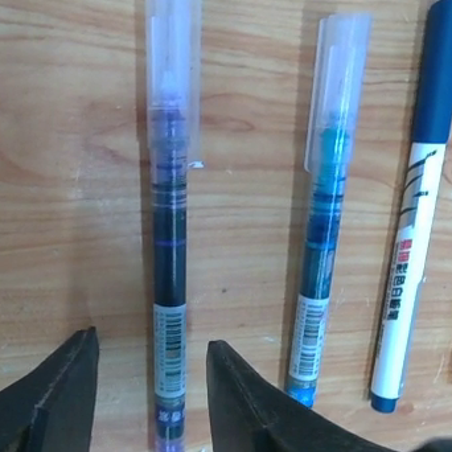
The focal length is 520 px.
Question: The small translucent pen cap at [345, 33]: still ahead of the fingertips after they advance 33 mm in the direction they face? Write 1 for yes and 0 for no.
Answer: 1

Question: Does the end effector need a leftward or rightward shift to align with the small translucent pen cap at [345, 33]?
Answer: right

